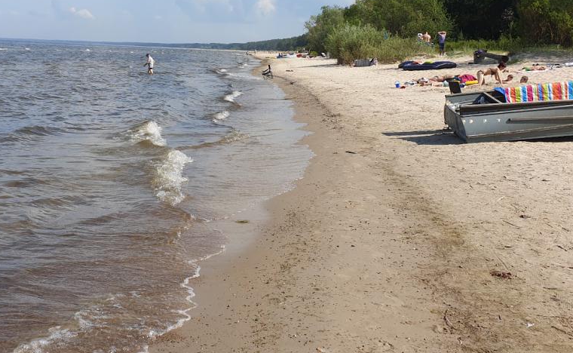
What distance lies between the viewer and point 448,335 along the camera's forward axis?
181 inches

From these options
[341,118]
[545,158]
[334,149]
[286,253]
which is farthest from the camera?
[341,118]

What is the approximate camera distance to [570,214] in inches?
278

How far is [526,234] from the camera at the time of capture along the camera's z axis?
6.58m

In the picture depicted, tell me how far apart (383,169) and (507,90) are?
3.59 metres

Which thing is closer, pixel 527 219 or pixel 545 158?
pixel 527 219

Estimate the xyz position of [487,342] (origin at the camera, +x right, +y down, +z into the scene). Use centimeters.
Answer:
(141, 117, 447)

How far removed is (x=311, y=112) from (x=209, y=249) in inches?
519

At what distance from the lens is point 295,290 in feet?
18.2

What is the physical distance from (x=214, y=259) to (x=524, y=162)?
5.60m

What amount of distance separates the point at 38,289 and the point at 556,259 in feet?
16.1

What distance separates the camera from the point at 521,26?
109ft

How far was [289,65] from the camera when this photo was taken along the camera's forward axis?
54.5 m

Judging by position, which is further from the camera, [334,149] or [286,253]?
[334,149]

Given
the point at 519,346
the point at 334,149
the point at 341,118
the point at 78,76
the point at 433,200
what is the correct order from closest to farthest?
1. the point at 519,346
2. the point at 433,200
3. the point at 334,149
4. the point at 341,118
5. the point at 78,76

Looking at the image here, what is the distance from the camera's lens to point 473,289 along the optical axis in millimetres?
5369

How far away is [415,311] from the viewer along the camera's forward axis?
4.99 metres

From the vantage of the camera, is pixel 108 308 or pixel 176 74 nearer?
pixel 108 308

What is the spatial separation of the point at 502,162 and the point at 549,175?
1.08 metres

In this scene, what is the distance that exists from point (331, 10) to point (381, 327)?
214ft

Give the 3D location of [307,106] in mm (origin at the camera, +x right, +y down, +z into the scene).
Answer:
(725, -2487, 21271)

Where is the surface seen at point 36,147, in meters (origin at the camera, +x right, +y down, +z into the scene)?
(-5.71, -0.66, 12.93)

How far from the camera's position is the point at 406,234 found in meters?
6.88
